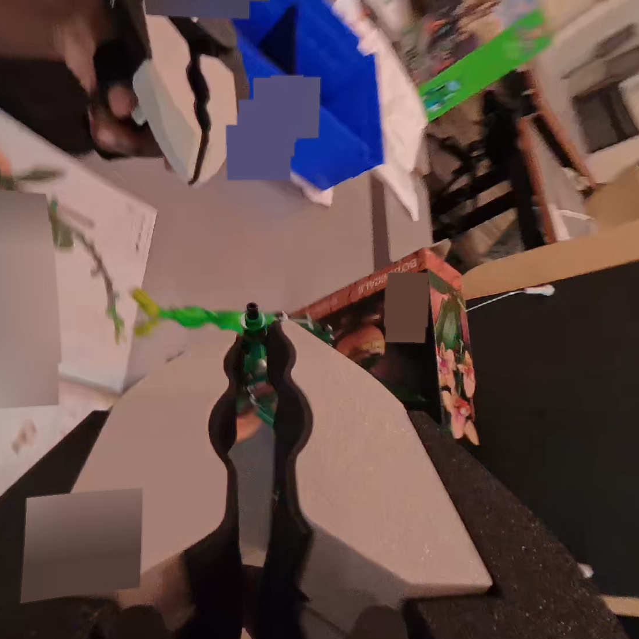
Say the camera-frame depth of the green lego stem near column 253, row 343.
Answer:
approx. 13.1 cm
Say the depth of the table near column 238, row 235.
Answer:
approx. 54.7 cm
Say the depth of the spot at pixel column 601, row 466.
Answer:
approx. 40.3 cm
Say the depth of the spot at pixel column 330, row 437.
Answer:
approx. 8.6 cm
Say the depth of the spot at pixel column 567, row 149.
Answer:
approx. 256.2 cm
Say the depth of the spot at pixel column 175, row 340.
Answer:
approx. 42.8 cm
